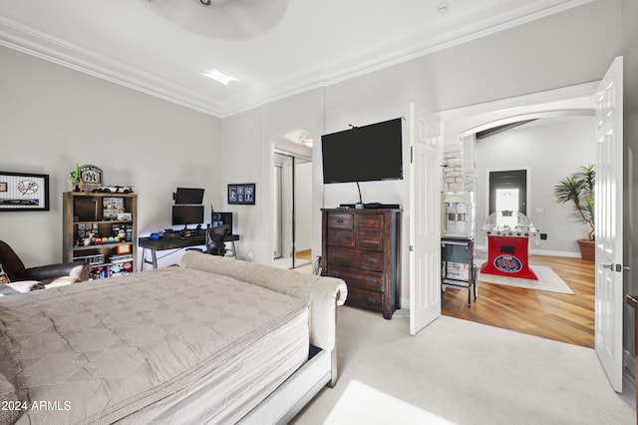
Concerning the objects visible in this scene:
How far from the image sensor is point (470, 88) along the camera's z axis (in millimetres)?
2900

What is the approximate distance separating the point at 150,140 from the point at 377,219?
3814mm

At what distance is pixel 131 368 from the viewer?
3.09ft

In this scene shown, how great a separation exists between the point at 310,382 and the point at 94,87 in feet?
15.2

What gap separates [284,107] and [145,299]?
3667 millimetres

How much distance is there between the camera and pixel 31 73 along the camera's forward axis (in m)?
3.22

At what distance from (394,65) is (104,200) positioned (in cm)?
432

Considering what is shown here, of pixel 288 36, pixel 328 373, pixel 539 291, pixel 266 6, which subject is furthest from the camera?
pixel 539 291

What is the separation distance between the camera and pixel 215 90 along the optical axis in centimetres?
473

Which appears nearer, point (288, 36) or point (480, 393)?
point (480, 393)

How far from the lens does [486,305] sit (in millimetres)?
3389

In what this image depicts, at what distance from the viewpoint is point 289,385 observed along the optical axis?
1.45 meters

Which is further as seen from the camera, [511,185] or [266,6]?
[511,185]

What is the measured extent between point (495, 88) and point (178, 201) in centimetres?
464

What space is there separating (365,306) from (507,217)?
4.18m

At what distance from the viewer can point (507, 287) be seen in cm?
412

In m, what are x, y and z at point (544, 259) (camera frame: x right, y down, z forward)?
(5.22, 1.09, 6.24)

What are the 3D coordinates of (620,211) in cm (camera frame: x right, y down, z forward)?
(196, -1, 175)

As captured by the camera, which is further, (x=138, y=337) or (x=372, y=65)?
(x=372, y=65)

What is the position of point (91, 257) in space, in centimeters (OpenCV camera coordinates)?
(-299, 60, 354)

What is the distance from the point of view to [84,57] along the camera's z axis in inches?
140

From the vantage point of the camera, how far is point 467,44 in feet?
9.59

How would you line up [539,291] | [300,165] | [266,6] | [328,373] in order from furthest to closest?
[300,165]
[539,291]
[266,6]
[328,373]
